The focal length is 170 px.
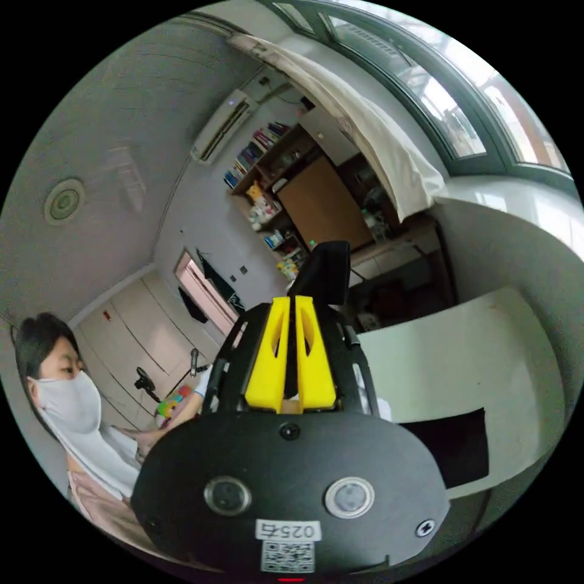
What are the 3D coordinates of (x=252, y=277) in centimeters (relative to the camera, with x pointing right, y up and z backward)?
(-62.4, 33.4, -258.3)

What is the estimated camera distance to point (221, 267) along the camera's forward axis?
8.977 feet

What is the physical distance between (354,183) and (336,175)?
0.896 feet

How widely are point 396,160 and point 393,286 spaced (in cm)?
146.3

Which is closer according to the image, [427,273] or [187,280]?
[427,273]

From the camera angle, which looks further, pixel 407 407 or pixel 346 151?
pixel 346 151

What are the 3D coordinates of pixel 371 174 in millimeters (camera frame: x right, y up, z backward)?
(722, 1116, -1196)

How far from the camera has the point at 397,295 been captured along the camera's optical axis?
166.0cm

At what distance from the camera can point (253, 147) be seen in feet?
4.39

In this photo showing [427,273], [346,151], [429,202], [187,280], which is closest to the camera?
[429,202]

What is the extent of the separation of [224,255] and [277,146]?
5.862 feet

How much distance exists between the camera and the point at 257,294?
8.996 ft

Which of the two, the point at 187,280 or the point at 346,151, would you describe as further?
the point at 187,280

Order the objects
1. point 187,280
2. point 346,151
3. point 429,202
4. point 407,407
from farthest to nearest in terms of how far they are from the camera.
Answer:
point 187,280
point 346,151
point 429,202
point 407,407

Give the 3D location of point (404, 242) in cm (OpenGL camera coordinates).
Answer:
(78.8, 39.2, -99.9)

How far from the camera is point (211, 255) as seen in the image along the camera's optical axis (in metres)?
2.67

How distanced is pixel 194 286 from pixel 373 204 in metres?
3.74

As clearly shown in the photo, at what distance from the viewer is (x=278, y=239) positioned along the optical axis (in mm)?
1908

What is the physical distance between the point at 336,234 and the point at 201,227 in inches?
87.82

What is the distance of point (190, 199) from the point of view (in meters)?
2.17

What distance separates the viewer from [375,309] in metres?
1.77

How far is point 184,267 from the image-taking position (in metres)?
3.34

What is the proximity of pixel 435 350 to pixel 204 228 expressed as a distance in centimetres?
301.7
